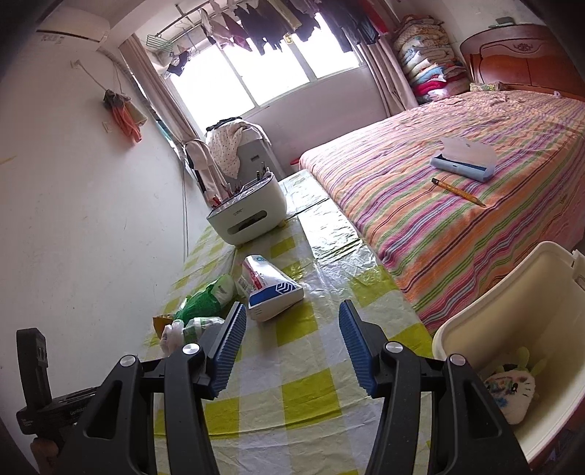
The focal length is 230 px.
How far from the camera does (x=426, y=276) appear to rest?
25.8 centimetres

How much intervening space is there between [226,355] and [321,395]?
147 millimetres

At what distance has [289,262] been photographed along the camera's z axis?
0.41 m

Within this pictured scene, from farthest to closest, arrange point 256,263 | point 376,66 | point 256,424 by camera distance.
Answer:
point 376,66, point 256,263, point 256,424

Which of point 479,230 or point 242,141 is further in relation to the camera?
point 242,141

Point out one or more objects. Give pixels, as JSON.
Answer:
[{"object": "cream bin", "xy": [512, 311]}]

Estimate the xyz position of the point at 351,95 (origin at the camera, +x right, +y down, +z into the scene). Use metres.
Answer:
(0.717, -1.867, 2.218)

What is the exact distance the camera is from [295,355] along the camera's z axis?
0.24 m

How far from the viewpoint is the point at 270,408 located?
0.19 metres

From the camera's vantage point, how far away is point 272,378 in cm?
22.4

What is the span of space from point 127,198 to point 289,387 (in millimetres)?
1072

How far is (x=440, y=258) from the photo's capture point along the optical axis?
0.25m

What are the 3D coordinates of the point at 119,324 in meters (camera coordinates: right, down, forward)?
(-0.590, 0.257, 0.567)

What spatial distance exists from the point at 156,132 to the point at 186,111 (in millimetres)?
1132

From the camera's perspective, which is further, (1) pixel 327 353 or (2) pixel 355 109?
(2) pixel 355 109

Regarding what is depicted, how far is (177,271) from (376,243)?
38.43 inches

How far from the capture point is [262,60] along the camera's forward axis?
1.99m

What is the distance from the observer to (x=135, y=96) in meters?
1.07
